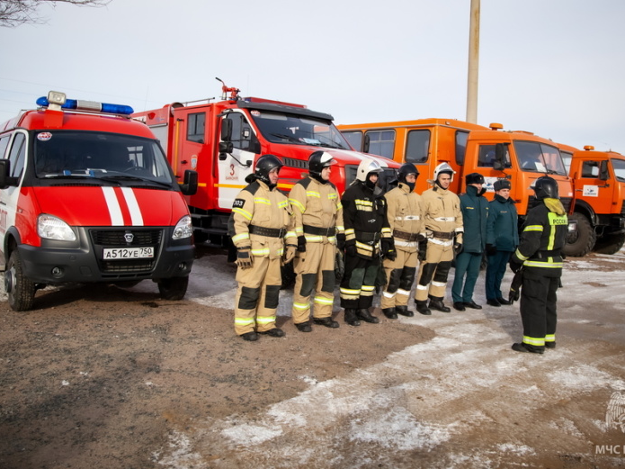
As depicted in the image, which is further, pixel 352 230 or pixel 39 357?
pixel 352 230

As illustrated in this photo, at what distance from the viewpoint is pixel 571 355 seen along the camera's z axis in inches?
214

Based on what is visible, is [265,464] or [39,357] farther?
[39,357]

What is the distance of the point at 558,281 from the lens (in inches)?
221

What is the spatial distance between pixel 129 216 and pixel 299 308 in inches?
85.8

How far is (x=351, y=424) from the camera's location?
366 cm

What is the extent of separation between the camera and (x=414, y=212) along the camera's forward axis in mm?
6793

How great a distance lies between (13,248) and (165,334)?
2286mm

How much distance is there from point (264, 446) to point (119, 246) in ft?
11.4

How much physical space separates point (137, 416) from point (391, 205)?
161 inches

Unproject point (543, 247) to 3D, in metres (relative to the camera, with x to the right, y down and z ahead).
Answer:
(2.36, 0.13, 5.45)

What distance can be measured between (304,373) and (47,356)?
231 centimetres

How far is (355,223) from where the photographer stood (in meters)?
6.37

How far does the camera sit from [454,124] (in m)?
11.9

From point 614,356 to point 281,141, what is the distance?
17.4ft

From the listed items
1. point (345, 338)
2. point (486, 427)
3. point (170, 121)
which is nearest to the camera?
point (486, 427)

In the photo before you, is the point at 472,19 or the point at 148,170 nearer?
the point at 148,170

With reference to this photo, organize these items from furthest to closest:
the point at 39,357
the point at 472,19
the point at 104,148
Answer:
the point at 472,19 > the point at 104,148 > the point at 39,357

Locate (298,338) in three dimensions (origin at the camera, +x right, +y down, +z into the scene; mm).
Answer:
(-152, 1111, 5743)

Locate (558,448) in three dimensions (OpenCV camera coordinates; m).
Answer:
(1.57, 1.37, 3.40)

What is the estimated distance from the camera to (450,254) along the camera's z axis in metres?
7.18

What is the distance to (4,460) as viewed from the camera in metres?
3.10

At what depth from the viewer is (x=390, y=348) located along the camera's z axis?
5.48 meters
